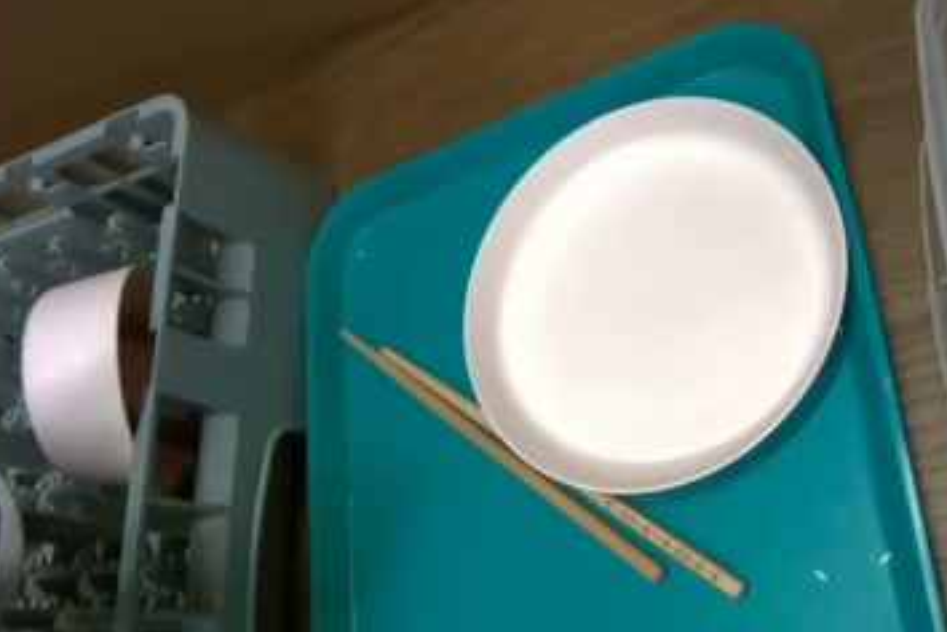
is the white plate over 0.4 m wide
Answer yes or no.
No.
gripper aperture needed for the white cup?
To fit around the white cup, the fingers should spread 0.058 m.
